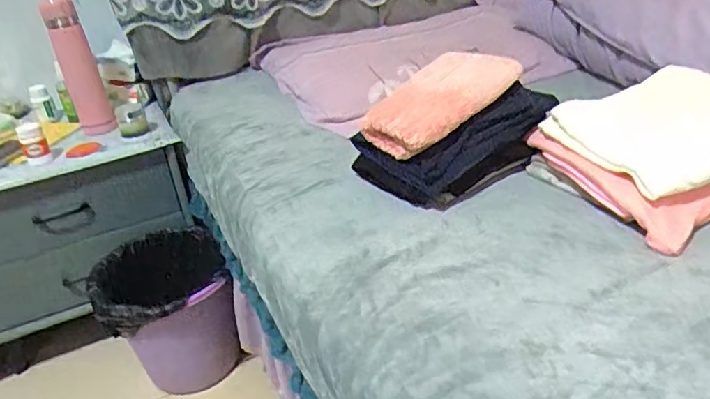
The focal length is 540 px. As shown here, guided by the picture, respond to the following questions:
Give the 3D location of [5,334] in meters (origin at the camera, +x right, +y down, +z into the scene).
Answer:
(-0.740, 0.286, 1.146)

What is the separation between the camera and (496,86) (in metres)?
0.78

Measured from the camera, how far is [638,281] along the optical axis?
61.3 cm

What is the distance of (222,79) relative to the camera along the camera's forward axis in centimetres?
125.1

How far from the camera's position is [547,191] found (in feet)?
2.60

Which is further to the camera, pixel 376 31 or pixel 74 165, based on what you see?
pixel 376 31

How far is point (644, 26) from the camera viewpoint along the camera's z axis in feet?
3.38

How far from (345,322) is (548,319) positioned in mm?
216

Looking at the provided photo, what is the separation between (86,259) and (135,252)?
0.10m

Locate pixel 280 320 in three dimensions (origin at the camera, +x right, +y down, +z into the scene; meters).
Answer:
(-0.104, 0.168, 0.749)

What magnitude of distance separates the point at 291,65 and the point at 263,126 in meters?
0.27

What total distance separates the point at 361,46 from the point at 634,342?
91.0cm

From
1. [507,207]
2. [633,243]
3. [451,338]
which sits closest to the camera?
[451,338]

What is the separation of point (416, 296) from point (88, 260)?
2.817 feet

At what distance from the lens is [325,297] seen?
25.15 inches

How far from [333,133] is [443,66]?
24.2cm

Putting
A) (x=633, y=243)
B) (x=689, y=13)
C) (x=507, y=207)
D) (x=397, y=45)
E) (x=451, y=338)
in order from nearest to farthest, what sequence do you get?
(x=451, y=338)
(x=633, y=243)
(x=507, y=207)
(x=689, y=13)
(x=397, y=45)

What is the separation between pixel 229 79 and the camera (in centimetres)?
128.7

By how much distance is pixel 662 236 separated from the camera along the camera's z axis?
25.92 inches

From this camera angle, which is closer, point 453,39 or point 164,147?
point 164,147

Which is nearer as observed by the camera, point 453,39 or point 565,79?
point 565,79

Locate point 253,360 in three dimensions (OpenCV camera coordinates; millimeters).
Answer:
(-219, 348, 1168)

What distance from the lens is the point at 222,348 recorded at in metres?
1.16
